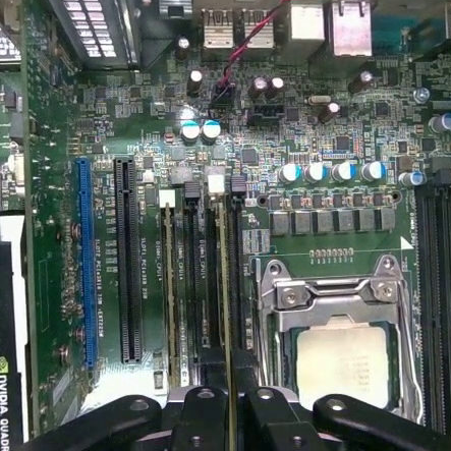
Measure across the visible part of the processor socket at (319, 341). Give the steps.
Physical size ≈ 7.2 cm
Opposite edges: (260, 344), (411, 337)
Size in pixels = √((411 − 260)² + (344 − 337)²) = 151 px
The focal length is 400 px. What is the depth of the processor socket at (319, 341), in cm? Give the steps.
Distance = focal length × physical size / size in pixels = 400 × 7.2 / 151 = 19.1 cm
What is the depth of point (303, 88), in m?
0.193
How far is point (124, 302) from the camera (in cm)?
18.1
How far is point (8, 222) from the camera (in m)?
0.119
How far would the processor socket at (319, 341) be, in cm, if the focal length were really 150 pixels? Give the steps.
Distance = focal length × physical size / size in pixels = 150 × 7.2 / 151 = 7.2 cm
